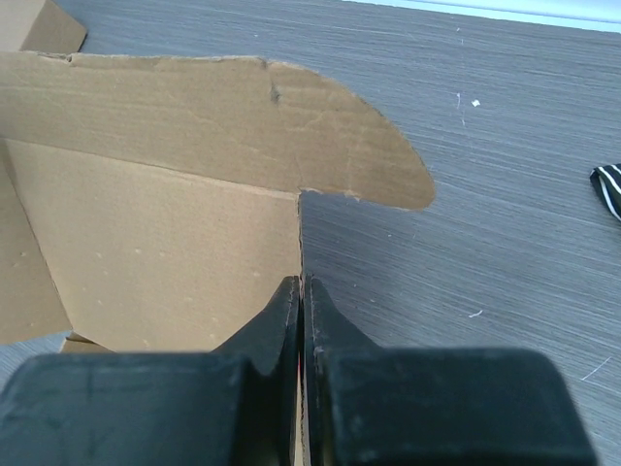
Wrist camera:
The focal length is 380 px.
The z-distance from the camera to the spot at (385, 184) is 12.7 centimeters.
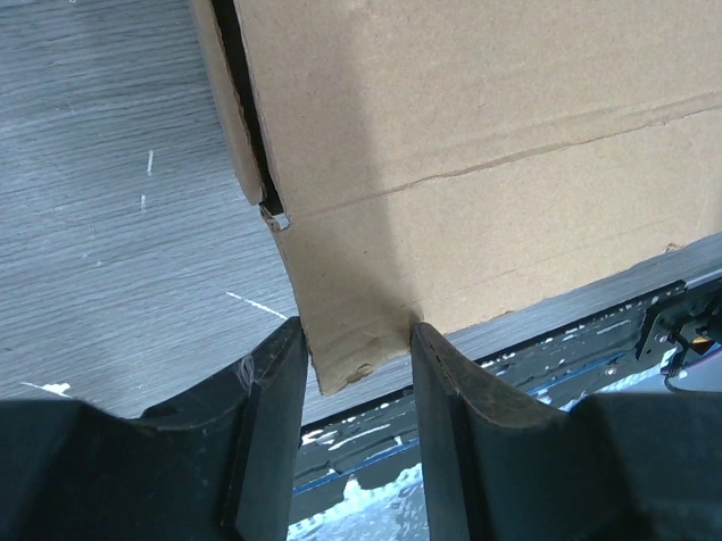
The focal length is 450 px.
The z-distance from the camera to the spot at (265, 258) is 22.6 centimeters.
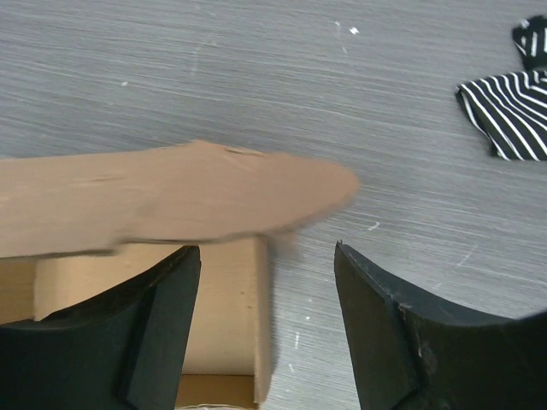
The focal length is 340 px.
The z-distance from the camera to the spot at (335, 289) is 33.2 centimeters.
